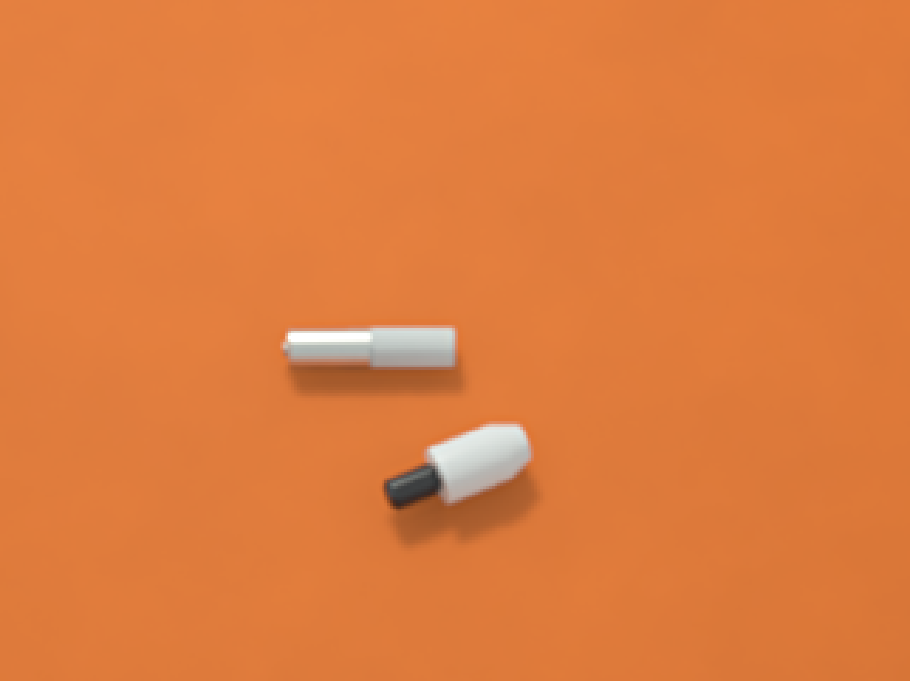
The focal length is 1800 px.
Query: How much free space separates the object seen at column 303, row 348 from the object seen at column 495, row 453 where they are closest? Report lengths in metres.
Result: 0.02
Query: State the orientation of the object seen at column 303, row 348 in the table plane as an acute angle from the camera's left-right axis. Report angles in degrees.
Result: 1
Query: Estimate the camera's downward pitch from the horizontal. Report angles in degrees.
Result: 60
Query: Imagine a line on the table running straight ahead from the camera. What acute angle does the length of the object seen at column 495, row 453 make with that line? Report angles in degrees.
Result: 63
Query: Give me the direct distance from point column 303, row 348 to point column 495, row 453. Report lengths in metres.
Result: 0.06
